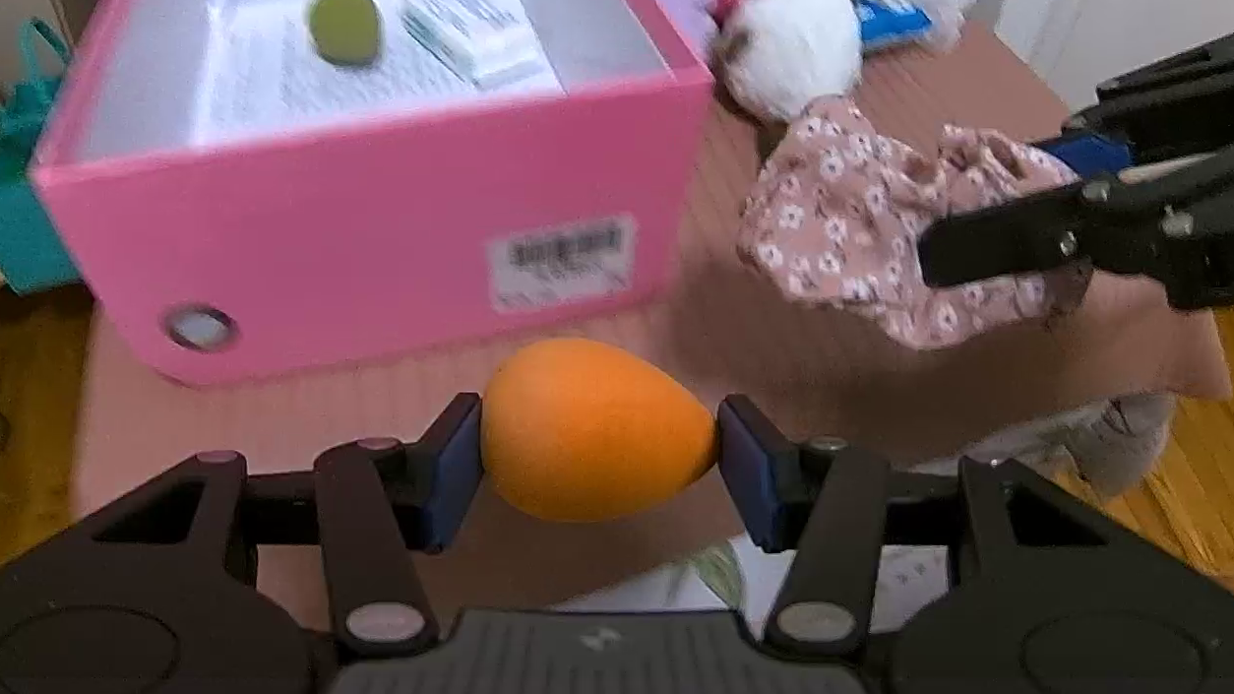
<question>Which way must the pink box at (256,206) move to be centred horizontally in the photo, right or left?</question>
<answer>right</answer>
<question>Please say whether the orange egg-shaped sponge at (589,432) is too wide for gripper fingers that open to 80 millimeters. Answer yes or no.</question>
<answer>No.</answer>
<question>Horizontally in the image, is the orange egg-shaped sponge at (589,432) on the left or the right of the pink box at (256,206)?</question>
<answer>right</answer>
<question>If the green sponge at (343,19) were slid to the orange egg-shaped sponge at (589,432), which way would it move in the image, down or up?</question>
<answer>down</answer>
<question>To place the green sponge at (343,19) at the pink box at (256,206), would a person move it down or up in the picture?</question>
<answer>down</answer>
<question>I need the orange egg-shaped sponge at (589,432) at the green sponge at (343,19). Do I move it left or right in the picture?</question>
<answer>left</answer>
